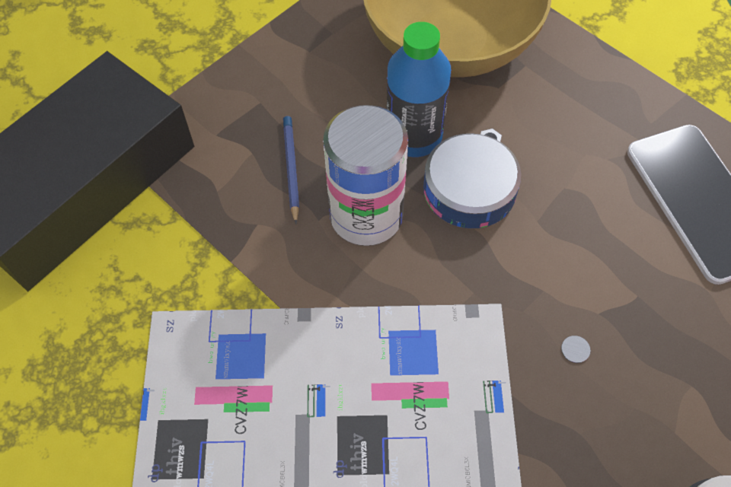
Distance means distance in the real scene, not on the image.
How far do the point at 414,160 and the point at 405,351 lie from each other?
193mm

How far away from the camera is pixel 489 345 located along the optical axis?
0.679m

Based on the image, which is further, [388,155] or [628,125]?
[628,125]

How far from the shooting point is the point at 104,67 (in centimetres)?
74.3

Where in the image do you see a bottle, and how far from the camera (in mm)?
(419, 87), 686 mm

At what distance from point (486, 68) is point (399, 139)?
0.177 metres

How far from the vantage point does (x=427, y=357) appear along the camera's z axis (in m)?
0.674

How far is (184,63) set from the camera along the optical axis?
0.830 metres

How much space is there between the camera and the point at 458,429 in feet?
2.116

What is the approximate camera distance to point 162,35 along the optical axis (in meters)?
0.849

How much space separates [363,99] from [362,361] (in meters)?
0.273

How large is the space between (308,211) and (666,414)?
348mm

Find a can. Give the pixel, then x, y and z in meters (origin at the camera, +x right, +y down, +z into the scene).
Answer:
(471,180), at (0.093, -0.055, 0.716)

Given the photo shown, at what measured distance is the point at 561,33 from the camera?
2.771ft

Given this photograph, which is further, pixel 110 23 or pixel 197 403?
pixel 110 23

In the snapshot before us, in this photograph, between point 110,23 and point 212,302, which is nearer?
point 212,302

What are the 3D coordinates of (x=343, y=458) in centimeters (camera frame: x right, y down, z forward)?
(-1.7, 16.7, 63.5)

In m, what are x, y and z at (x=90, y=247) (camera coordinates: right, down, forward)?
(-0.244, 0.004, 0.728)

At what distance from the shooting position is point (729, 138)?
2.556 feet
